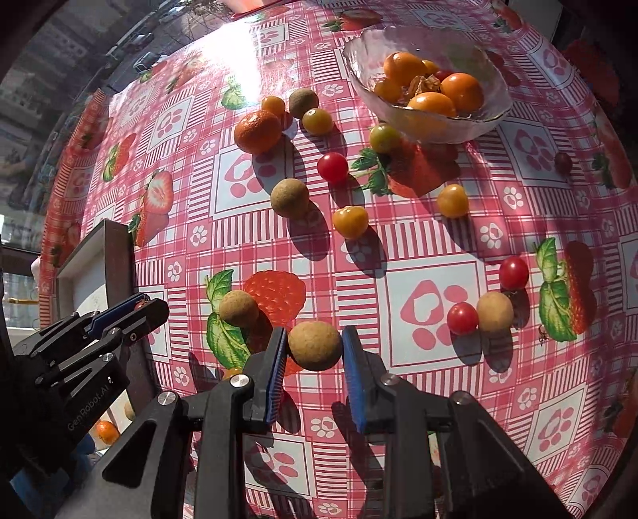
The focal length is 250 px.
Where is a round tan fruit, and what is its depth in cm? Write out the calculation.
Pixel: (315, 345)
Endpoints: (315, 321), (315, 371)
Span in pixels = 371 − 321 = 50 px
Real span ≈ 2.3 cm
Depth = focal length × real span ÷ span in pixels = 250 × 2.3 ÷ 50 = 11.5 cm
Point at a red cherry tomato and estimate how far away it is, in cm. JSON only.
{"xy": [461, 316], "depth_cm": 12.2}
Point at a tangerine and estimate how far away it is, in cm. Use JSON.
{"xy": [258, 132], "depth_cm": 15.6}
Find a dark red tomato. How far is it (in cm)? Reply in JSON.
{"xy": [333, 166], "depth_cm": 15.1}
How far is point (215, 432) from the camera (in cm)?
5.1
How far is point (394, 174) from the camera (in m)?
0.157
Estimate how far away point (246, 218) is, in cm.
18.1
